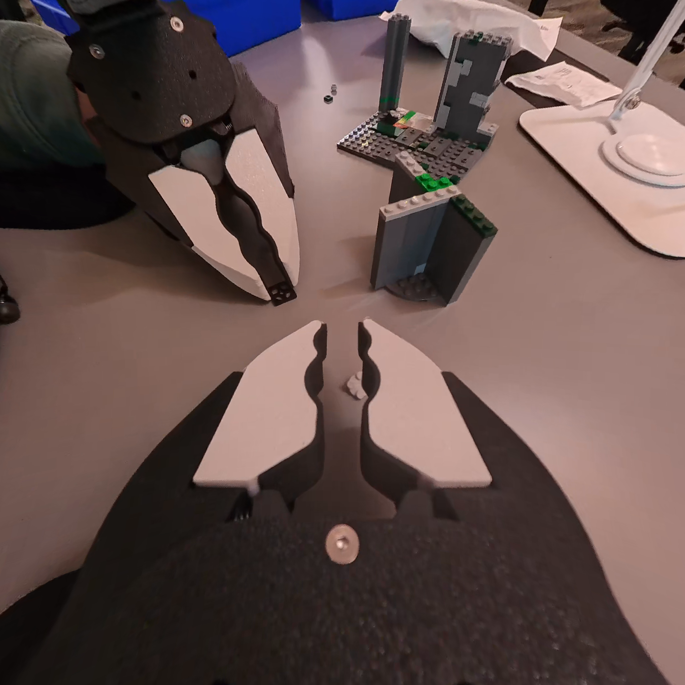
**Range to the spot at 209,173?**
18.6 centimeters

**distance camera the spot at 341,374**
17.9 centimeters

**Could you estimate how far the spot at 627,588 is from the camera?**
13.0 centimeters

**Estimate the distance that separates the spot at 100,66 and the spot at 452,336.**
23.6 centimeters

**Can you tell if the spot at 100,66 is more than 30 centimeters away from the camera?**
no

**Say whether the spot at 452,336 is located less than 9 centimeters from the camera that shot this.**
no

